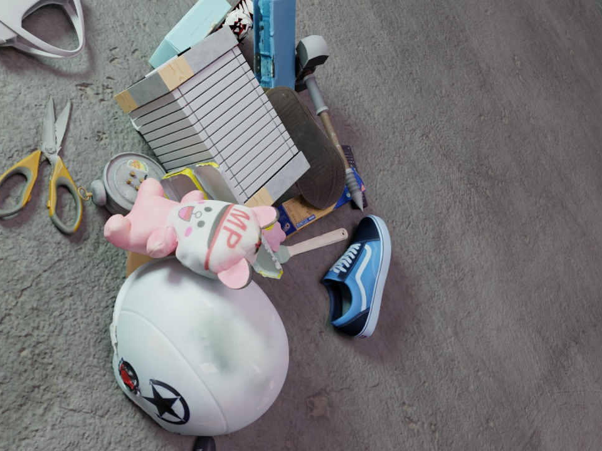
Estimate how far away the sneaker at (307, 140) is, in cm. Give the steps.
Opposite edges: (283, 86), (324, 209)
True size across the view ~ 22.3 cm
Size in the image = sqrt((324 - 283)**2 + (209 - 86)**2) = 130 px
Focal length ~ 580 px
Distance from the camera = focal length * true size / size in the image = 580 * 22.3 / 130 = 99.5 cm
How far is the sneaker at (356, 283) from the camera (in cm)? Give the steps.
Opposite edges: (372, 214), (346, 334)
True size across the view ~ 22.2 cm
Size in the image = sqrt((372 - 346)**2 + (334 - 214)**2) = 123 px
Distance from the camera = focal length * true size / size in the image = 580 * 22.2 / 123 = 104.7 cm
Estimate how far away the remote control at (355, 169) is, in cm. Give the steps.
Opposite edges: (346, 144), (367, 206)
True size across the view ~ 13.2 cm
Size in the image = sqrt((367 - 346)**2 + (206 - 144)**2) = 65 px
Distance from the camera = focal length * true size / size in the image = 580 * 13.2 / 65 = 117.8 cm
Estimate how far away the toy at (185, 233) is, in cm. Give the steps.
Opposite edges: (136, 198), (277, 249)
True size across the view ~ 19.8 cm
Size in the image = sqrt((277 - 136)**2 + (249 - 198)**2) = 150 px
Distance from the camera = focal length * true size / size in the image = 580 * 19.8 / 150 = 76.6 cm
